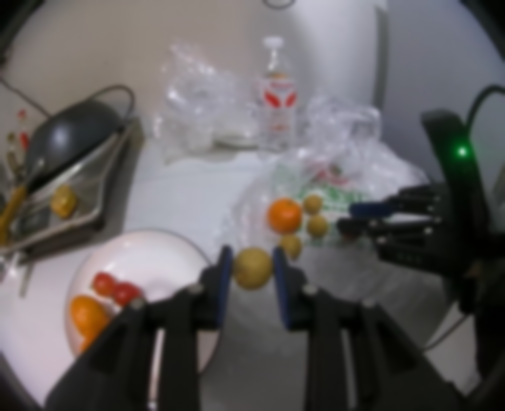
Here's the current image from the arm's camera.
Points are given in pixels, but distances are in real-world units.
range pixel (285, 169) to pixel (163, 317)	23.7 cm
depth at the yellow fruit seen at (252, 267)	10.4 cm
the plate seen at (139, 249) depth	18.6 cm
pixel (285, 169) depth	26.4 cm
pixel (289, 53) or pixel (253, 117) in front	pixel (253, 117)
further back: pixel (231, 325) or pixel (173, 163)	pixel (173, 163)
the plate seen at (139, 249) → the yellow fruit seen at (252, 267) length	15.1 cm
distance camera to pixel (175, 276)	17.4 cm
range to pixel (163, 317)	6.3 cm
